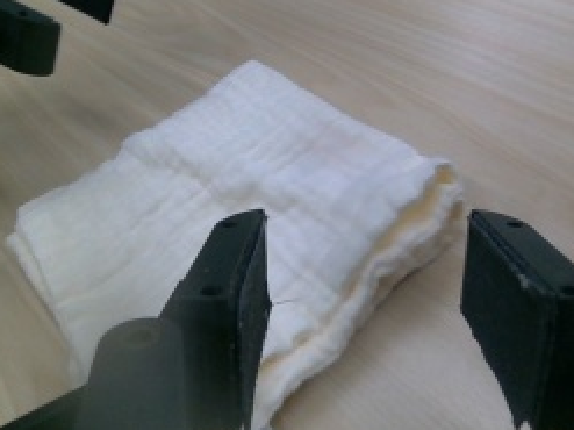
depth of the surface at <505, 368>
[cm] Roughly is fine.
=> 8
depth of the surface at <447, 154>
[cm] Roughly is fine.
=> 21
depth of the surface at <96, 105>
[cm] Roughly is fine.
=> 31
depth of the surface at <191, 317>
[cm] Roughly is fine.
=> 7
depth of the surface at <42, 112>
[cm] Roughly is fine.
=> 32
